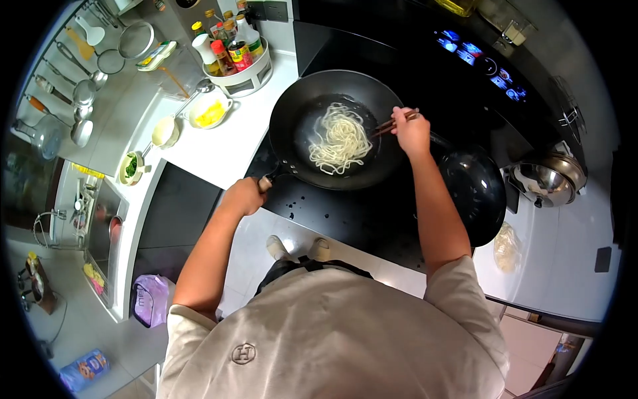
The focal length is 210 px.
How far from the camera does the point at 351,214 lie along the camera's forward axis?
24.31 inches

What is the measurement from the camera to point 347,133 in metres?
0.57

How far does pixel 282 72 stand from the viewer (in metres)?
0.69

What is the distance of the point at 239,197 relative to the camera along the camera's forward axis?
1.250ft

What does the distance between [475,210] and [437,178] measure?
0.40m

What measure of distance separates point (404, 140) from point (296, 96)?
0.32m

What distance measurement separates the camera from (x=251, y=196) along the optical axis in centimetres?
39.7

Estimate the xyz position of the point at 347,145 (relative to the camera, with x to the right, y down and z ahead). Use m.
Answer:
(0.092, -0.147, 0.561)

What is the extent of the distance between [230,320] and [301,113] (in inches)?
20.73

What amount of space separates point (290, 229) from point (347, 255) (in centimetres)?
43.4

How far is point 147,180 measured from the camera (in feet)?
2.04

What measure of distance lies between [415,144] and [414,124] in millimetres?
40

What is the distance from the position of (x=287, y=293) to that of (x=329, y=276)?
8.8cm

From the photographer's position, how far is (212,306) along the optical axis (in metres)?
0.30

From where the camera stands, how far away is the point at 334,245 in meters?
1.35

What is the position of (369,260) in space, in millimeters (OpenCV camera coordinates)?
(407, 470, 1447)

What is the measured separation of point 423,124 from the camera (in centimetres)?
34.0

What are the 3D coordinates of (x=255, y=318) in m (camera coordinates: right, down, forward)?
(-0.083, 0.166, 0.239)
